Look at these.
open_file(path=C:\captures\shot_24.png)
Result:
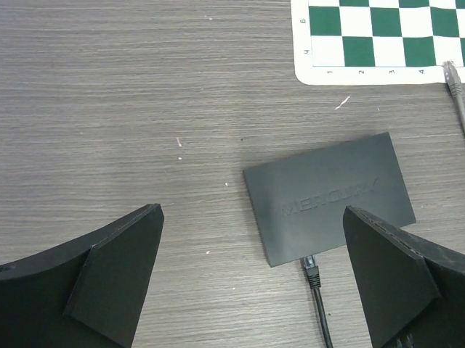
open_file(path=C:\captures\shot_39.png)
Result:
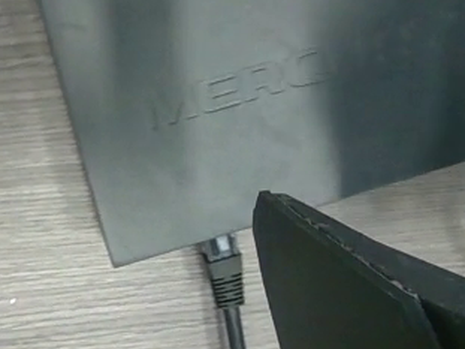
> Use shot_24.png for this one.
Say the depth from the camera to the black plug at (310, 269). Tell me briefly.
Roughly 30.8 cm from the viewpoint.
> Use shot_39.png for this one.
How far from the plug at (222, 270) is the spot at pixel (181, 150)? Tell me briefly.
About 5.4 cm apart.
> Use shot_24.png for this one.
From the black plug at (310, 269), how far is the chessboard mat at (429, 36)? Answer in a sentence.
That's roughly 30.9 cm.
